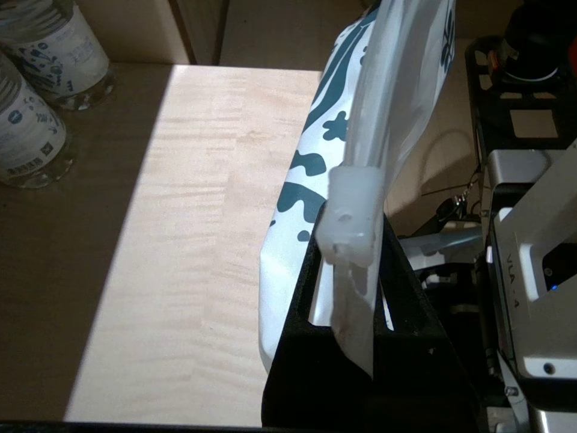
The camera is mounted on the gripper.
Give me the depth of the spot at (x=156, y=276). roughly 0.300 meters
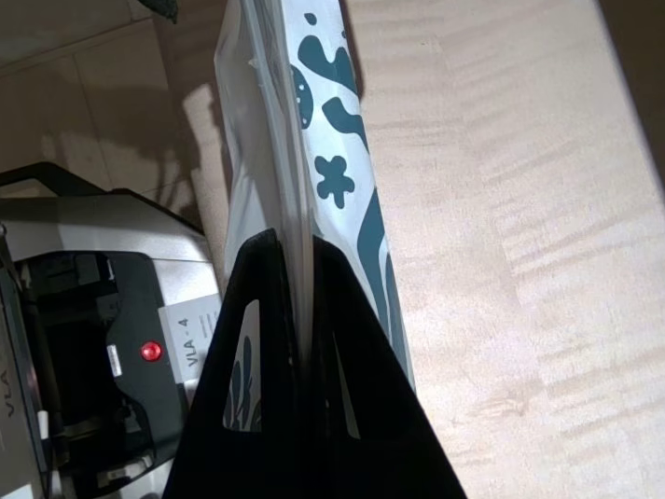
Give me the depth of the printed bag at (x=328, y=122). roughly 0.156 meters
